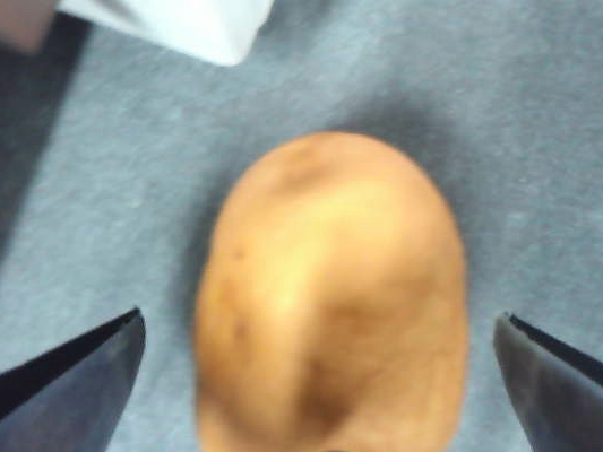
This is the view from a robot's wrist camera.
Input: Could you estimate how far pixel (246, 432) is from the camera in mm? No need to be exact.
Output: 94
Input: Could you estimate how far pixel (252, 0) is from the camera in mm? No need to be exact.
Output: 110
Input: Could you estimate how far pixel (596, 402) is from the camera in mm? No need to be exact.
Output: 91
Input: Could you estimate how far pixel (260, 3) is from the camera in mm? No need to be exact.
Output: 114
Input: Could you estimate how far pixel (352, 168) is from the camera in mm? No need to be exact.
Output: 94
